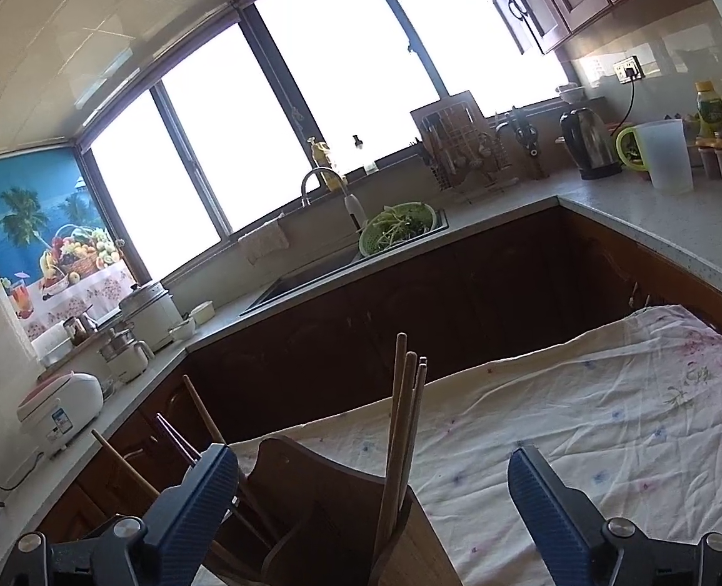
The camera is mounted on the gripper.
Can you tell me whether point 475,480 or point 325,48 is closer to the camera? point 475,480
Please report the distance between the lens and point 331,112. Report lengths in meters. about 1.74 meters
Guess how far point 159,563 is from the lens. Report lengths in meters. about 0.06 meters
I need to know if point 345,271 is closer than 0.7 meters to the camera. no
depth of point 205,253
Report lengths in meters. about 2.01 meters
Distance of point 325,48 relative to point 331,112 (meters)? about 0.36 meters
